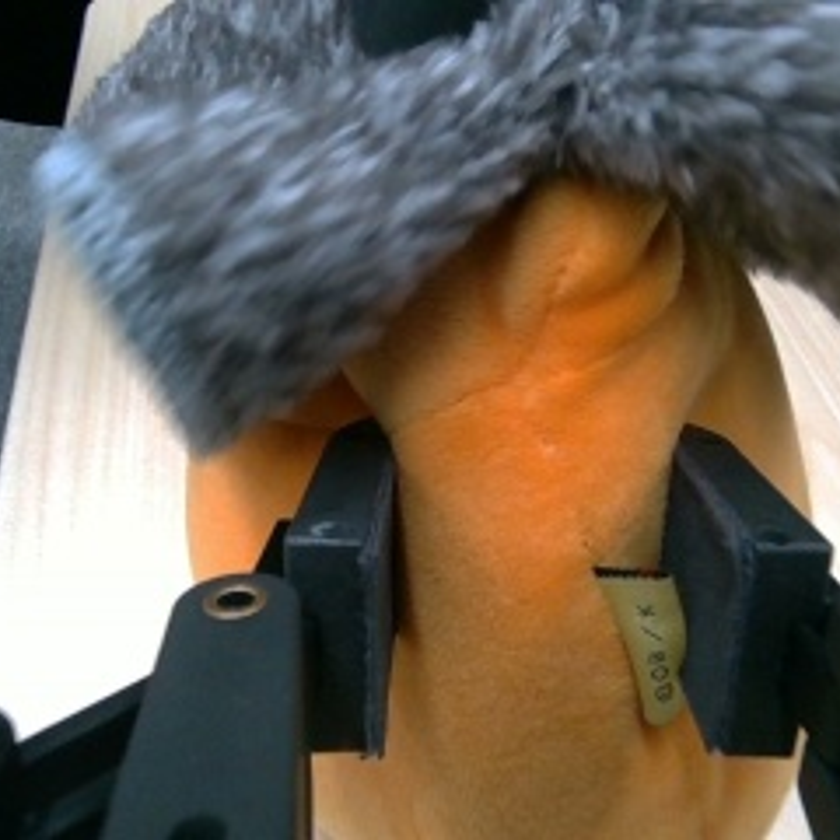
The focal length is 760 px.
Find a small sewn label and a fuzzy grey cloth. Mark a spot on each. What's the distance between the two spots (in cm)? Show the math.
Small sewn label: at (649, 645), depth ≈ 8.4 cm
Fuzzy grey cloth: at (547, 159), depth ≈ 7.3 cm
Offset in the image plane ≈ 5.1 cm
Depth offset = 8.4 - 7.3 = 1.1 cm
Straight-line distance = √(offset in the image plane² + depth offset²) = √(5.1² + 1.1²) = 5.2 cm
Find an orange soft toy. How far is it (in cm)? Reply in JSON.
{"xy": [547, 526], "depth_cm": 8.2}
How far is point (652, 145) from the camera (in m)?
0.069
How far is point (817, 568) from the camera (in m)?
0.070
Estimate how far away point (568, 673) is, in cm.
8.4
